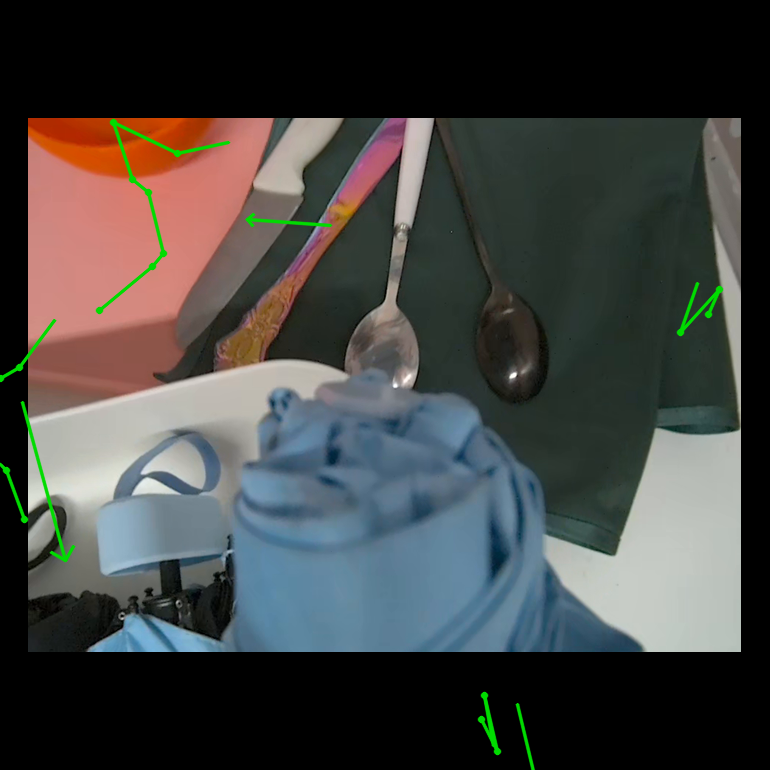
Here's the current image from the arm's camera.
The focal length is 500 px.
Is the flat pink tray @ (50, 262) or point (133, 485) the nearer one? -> Comparing the flat pink tray @ (50, 262) and point (133, 485), the smaller distance from the camera belongs to point (133, 485).
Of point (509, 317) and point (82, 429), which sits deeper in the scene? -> Of point (509, 317) and point (82, 429), the one with the larger depth is point (509, 317).
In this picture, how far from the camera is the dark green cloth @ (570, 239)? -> The camera sees the dark green cloth @ (570, 239) at a depth of 285mm.
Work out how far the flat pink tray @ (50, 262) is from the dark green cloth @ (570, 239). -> In the real scene, the flat pink tray @ (50, 262) and the dark green cloth @ (570, 239) are separated by 287mm, point to point.
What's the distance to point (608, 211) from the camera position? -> From the lens, point (608, 211) is about 286mm away.
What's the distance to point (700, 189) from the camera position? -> The camera sees point (700, 189) at a depth of 296mm.
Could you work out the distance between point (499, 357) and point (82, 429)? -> The distance from point (499, 357) to point (82, 429) is 199mm.
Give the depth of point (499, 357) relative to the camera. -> Point (499, 357) appears at a camera distance of 268mm.
